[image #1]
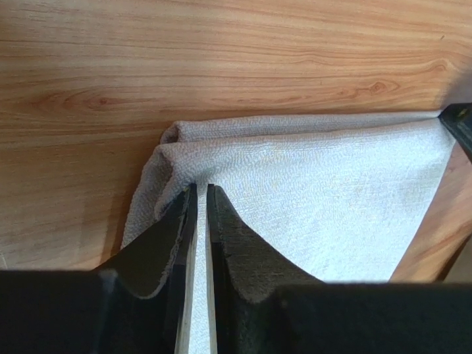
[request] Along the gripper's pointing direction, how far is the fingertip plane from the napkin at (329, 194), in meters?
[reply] 0.036 m
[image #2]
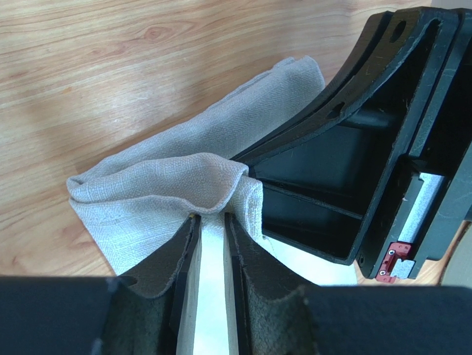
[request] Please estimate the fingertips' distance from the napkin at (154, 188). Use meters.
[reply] 0.033 m
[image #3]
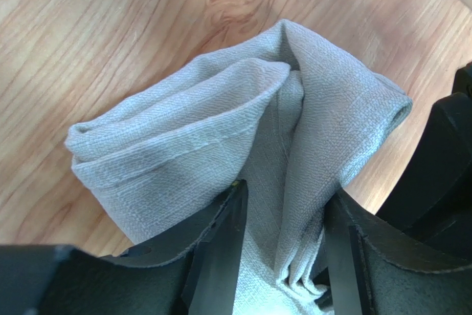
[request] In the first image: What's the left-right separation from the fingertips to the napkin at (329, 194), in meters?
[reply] Right 0.064 m
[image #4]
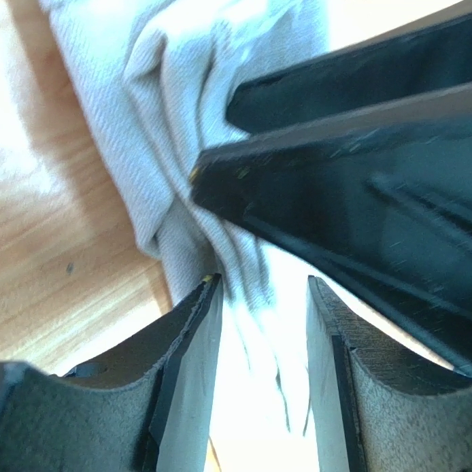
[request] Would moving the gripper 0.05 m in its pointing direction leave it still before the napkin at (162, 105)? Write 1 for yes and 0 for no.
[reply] 0
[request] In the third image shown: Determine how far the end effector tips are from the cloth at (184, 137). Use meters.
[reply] 0.052 m
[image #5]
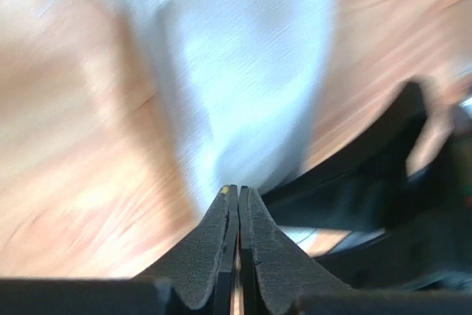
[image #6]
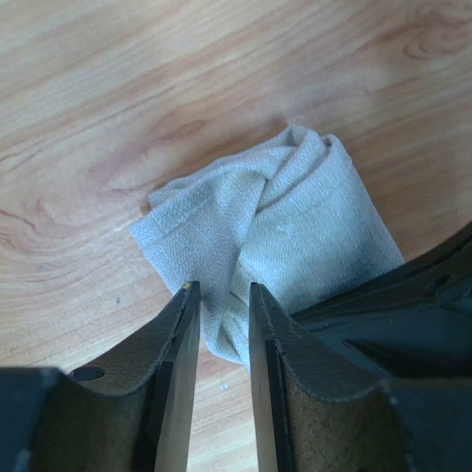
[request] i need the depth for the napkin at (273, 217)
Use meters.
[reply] 0.148 m
